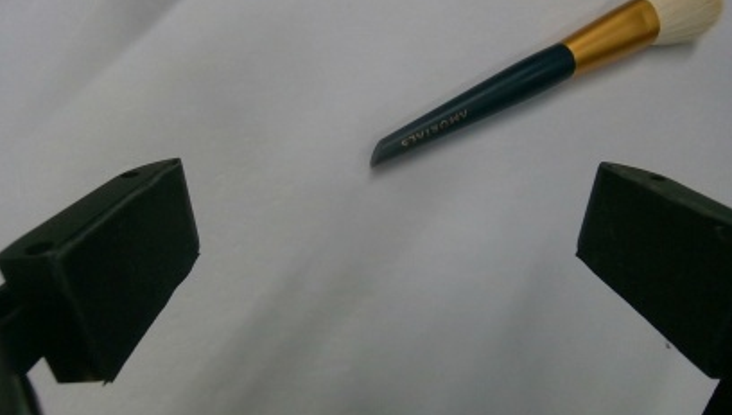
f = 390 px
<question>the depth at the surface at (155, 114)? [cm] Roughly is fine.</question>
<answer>It's 17 centimetres away.</answer>
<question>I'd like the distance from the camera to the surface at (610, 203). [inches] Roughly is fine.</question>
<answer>Around 3 inches.</answer>
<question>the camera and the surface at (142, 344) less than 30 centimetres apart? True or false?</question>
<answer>true</answer>
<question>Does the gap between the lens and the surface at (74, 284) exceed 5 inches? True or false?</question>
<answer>false</answer>
